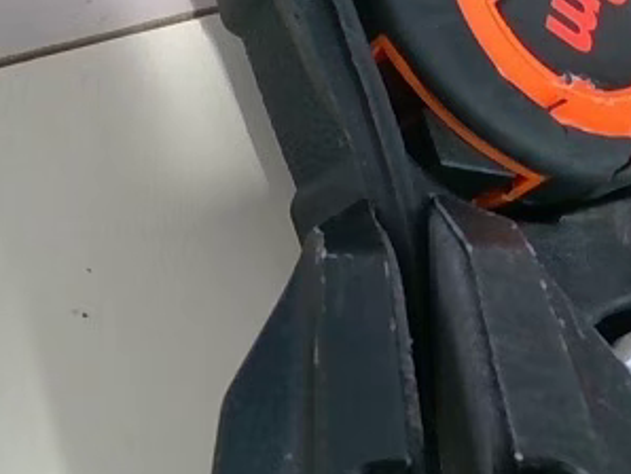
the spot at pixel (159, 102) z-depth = 5.2 inches
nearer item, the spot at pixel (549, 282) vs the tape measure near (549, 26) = the spot at pixel (549, 282)
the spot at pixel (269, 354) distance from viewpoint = 2.8 inches
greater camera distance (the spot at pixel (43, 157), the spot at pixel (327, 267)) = the spot at pixel (43, 157)
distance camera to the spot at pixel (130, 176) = 5.0 inches
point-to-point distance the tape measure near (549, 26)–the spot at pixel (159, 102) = 2.4 inches
